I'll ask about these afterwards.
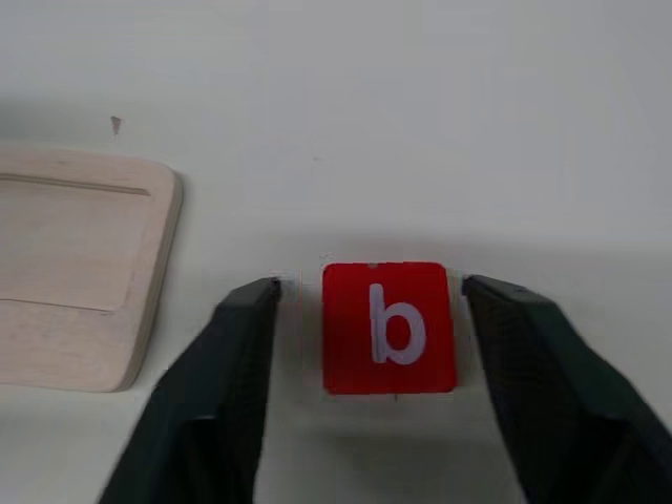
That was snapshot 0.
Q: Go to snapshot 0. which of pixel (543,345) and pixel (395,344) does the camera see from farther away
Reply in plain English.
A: Ranking pixel (543,345) and pixel (395,344) by depth, the farther comes out as pixel (395,344).
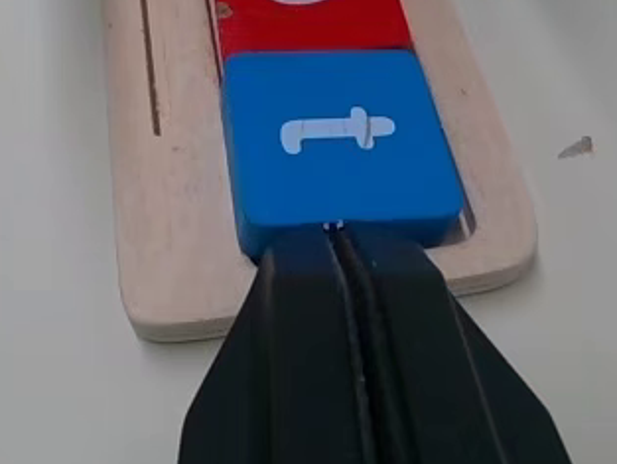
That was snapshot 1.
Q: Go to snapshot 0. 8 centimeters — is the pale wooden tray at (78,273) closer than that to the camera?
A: No
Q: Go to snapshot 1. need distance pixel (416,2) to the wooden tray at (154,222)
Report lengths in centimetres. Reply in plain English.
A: The vector from pixel (416,2) to the wooden tray at (154,222) has a length of 6.2 centimeters.
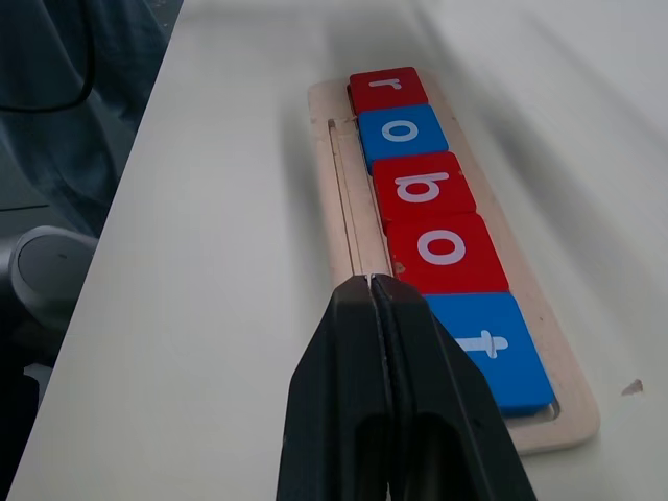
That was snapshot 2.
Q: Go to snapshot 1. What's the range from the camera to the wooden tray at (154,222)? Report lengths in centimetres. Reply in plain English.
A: Looking through the camera, the wooden tray at (154,222) is about 11.2 centimeters away.
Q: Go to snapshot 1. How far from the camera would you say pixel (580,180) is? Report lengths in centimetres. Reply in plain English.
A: From where the picture was taken, pixel (580,180) is about 12.5 centimeters away.
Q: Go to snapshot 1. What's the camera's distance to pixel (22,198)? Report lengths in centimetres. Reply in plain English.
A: Pixel (22,198) appears at a camera distance of 12.6 centimeters.
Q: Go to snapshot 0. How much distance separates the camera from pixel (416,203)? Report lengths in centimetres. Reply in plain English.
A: The camera is separated from pixel (416,203) by 11.5 centimeters.
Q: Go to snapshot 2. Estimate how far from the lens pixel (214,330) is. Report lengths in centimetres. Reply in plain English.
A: The range from the camera to pixel (214,330) is 12.8 centimeters.
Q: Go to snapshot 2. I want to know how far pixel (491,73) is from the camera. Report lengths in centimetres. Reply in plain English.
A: Pixel (491,73) lies at roughly 21.3 centimeters from the camera.
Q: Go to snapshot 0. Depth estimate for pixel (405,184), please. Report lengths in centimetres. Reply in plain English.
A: The camera is separated from pixel (405,184) by 11.7 centimeters.
